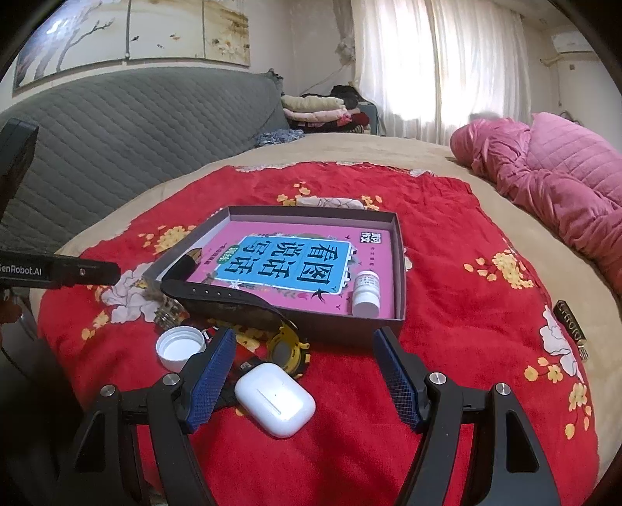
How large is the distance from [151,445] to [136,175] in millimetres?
898

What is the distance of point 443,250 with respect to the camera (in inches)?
12.48

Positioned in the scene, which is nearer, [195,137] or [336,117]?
[195,137]

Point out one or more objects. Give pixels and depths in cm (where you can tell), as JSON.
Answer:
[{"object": "pink quilted jacket", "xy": [564, 186]}, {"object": "white cap", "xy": [179, 346], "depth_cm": 20.4}, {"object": "small white bottle", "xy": [366, 292], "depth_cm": 21.3}, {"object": "white earbud case", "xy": [275, 403], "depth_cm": 15.1}, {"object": "shallow grey box", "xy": [400, 267]}, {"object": "grey padded headboard", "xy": [116, 137]}]

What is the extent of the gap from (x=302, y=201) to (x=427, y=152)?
3.274ft

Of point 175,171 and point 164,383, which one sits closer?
point 164,383

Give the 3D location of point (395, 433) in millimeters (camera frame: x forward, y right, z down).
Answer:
(133, 64, 119)

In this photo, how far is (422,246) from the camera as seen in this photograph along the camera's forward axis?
33.0 cm

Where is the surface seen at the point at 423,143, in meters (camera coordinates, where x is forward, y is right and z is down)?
(1.373, 0.812, -0.866)

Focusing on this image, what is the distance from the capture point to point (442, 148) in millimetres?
1243

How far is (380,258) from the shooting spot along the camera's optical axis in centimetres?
30.1

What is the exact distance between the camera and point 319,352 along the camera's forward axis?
20.5 centimetres

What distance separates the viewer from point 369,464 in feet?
0.381

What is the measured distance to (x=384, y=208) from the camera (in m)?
0.456

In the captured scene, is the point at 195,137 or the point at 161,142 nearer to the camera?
the point at 161,142

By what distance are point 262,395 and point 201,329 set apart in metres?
0.117

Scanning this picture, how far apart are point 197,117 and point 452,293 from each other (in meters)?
1.221

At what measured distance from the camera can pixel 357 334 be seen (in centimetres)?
19.4
